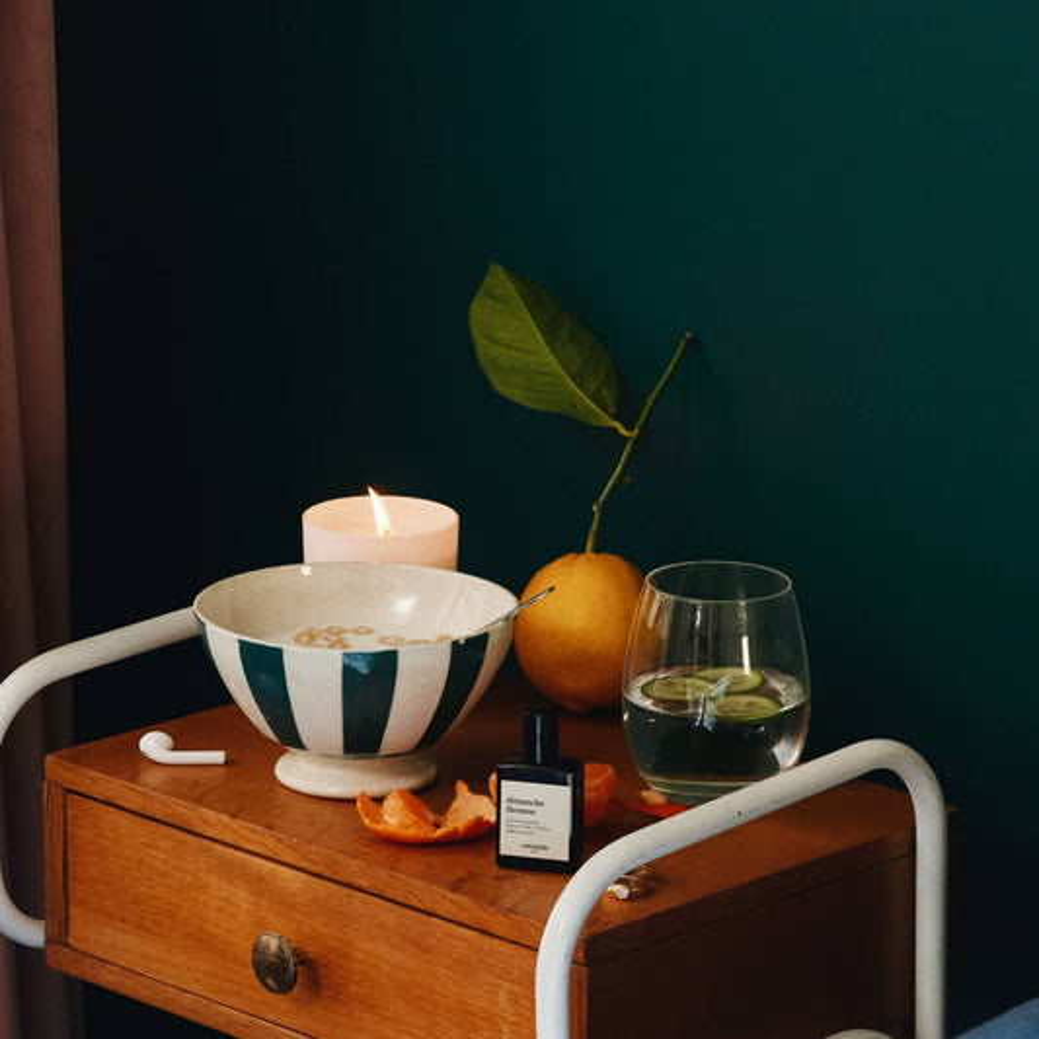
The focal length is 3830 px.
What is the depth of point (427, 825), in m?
1.63
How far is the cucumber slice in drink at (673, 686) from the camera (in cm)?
165.6
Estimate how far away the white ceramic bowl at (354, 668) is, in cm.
167.5
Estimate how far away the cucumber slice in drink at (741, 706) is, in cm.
165.2
